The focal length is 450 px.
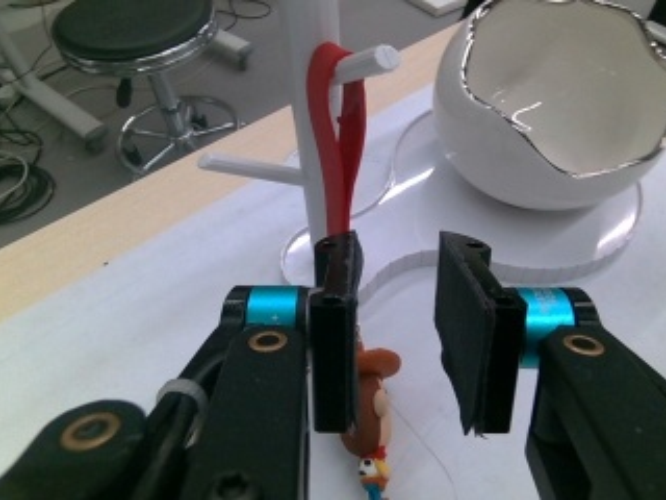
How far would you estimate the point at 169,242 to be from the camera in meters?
0.294

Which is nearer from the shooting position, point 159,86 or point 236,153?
point 236,153

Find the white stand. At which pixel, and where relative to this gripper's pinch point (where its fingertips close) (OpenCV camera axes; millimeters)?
(302,138), offset (-27, -53, 74)

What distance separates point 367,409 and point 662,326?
177 mm

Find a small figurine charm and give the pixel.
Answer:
[371, 401]

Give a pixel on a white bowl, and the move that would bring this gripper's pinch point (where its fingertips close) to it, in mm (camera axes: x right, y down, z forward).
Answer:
(558,115), offset (134, -96, 178)

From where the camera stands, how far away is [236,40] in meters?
1.583

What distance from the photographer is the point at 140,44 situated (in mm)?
844

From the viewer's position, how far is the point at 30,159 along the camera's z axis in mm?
1345

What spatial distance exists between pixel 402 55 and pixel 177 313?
33.3 cm

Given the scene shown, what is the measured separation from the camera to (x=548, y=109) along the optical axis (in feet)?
0.964

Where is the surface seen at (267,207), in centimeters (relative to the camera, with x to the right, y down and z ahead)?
(-4.4, -2.9, 30.8)

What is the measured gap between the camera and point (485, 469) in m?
0.204

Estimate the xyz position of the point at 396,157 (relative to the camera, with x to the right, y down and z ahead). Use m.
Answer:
(0.045, -0.065, 0.317)

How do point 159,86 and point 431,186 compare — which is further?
point 159,86

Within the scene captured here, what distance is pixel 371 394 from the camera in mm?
198

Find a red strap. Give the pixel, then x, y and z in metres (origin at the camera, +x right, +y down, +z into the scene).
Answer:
[338,146], at (0.002, -0.038, 0.167)

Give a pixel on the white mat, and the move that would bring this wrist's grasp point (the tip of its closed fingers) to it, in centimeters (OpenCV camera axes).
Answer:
(121, 344), offset (-13.0, 4.4, 13.9)

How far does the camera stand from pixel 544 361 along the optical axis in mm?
71

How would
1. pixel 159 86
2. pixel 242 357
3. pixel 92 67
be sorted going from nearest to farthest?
1. pixel 242 357
2. pixel 92 67
3. pixel 159 86

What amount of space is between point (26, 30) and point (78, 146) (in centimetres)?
78.2

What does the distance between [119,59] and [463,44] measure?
2.621ft
